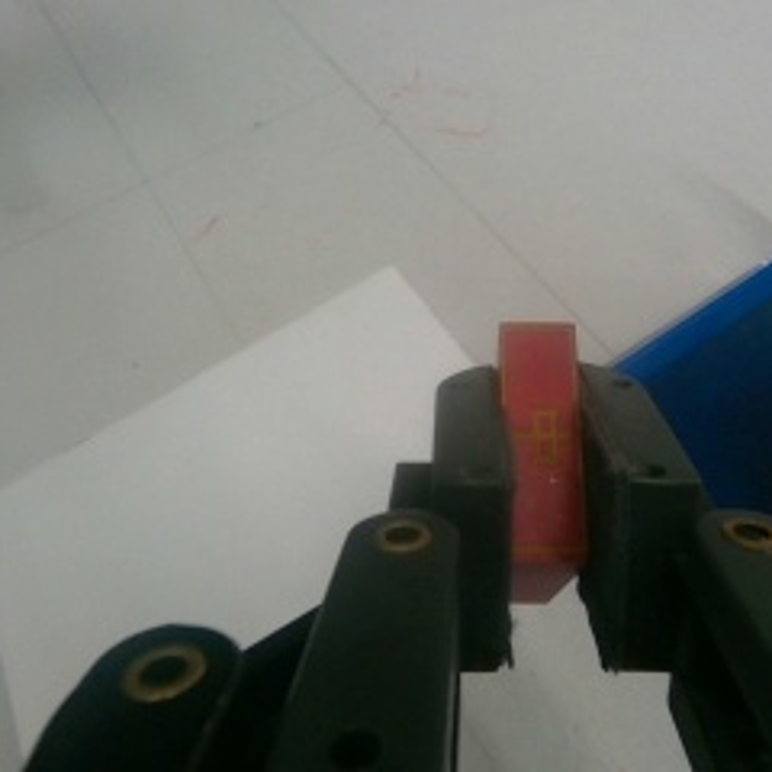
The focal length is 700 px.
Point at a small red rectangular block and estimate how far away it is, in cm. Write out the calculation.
Position in the image: (542, 397)
Opposite edges: (536, 324), (551, 597)
Apparent span = √((551 - 536)² + (597 - 324)²) = 273 px
Actual span ≈ 4.0 cm
Depth = focal length · actual span / apparent span = 700 · 4.0 / 273 = 10.3 cm
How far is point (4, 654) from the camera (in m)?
0.181
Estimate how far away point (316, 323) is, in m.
0.226
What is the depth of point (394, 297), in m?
0.227
